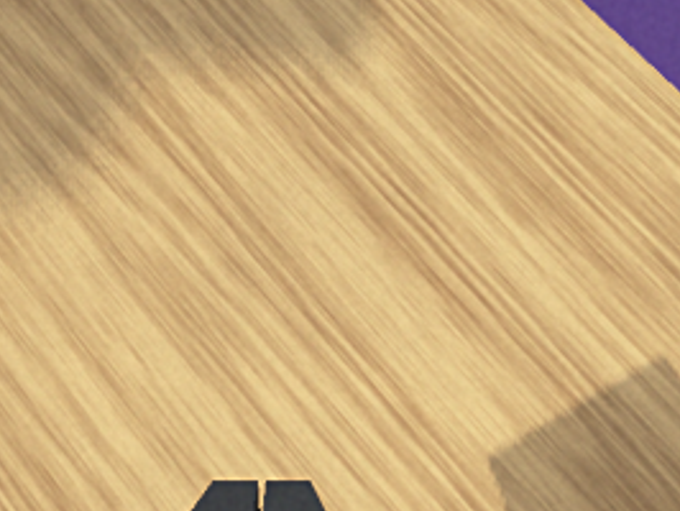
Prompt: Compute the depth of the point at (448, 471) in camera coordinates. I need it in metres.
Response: 0.24 metres

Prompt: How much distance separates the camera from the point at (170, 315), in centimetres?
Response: 26 centimetres

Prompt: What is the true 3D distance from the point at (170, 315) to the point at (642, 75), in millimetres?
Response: 115 millimetres

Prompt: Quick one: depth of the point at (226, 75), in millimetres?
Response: 277 millimetres

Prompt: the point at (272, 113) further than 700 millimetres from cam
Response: no

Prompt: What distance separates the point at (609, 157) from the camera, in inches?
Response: 10 inches

